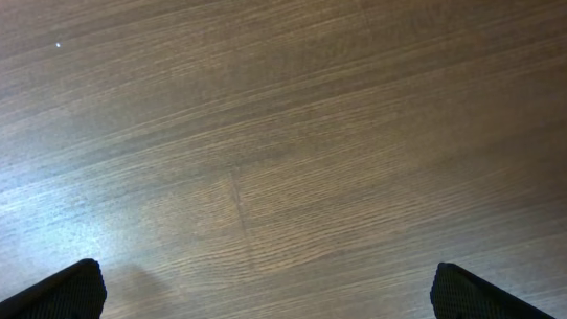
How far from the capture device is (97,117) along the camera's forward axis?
1.079 feet

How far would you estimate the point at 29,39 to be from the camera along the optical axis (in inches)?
13.14

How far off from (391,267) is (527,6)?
0.277 metres

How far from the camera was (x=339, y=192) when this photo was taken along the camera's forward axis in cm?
32.1

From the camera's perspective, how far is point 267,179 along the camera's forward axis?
0.323 metres

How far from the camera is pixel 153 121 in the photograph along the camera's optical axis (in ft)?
1.075

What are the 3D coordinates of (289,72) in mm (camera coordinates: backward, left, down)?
(-327, -5, -84)

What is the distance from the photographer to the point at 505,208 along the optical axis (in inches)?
12.52

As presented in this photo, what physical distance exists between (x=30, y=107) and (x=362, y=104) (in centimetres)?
33.2

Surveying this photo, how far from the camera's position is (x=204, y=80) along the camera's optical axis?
32.8 cm

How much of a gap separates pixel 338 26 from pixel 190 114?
16.7cm

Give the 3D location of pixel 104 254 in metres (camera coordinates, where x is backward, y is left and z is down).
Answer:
(-0.323, 0.175, 0.093)

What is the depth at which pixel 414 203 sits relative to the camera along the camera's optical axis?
1.048ft

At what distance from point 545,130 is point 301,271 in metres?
0.260

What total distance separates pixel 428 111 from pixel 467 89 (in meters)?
0.042

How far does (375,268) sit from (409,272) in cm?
3.1

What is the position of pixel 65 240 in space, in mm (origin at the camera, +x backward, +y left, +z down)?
(-324, 215, 79)

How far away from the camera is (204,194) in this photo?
32.3 centimetres
